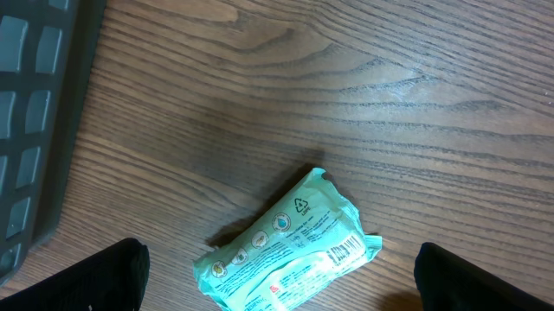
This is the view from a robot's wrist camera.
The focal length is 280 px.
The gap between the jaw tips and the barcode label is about 118 mm.
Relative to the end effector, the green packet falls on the right.
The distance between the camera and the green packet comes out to 193 mm.
